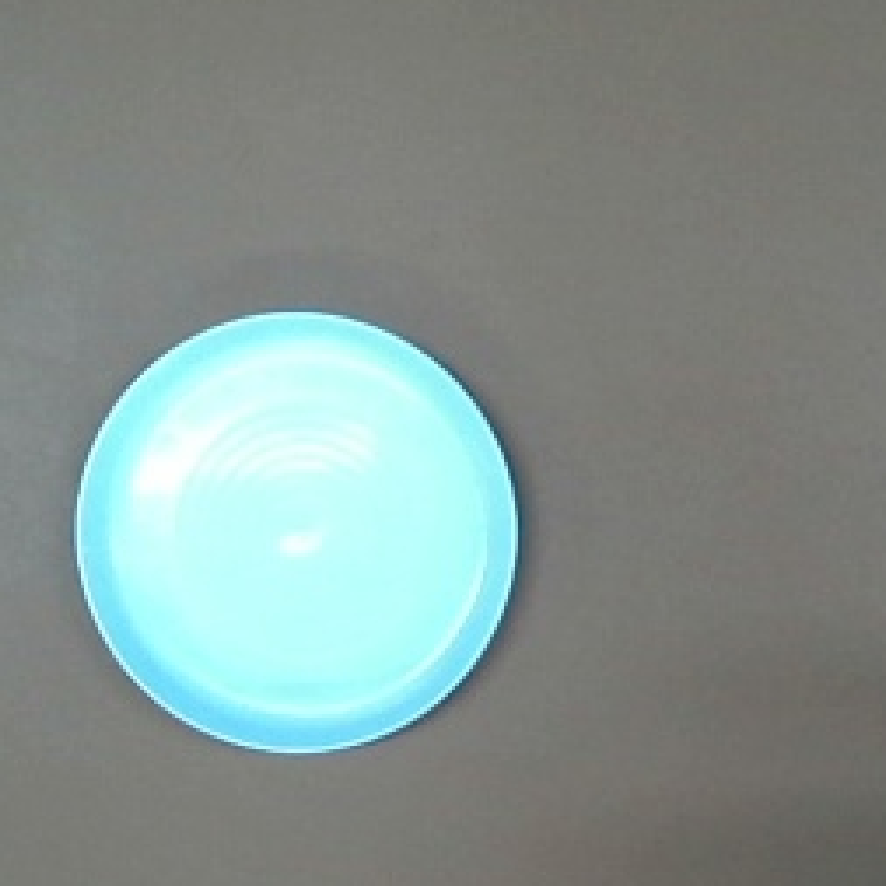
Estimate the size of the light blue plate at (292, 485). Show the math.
Physical size ≈ 18.5 cm
Edge pixels: (297, 313), (297, 751)
Size in the image = 751 − 313 = 438 px
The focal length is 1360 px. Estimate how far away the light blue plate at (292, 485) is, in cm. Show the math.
Depth = focal length × physical size / size in the image = 1360 × 18.5 / 438 = 57.4 cm
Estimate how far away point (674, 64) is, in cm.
58.3
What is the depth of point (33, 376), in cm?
58.2
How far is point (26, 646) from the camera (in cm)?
58.8
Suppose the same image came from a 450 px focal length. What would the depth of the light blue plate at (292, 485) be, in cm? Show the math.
Depth = focal length × physical size / size in the image = 450 × 18.5 / 438 = 19.0 cm
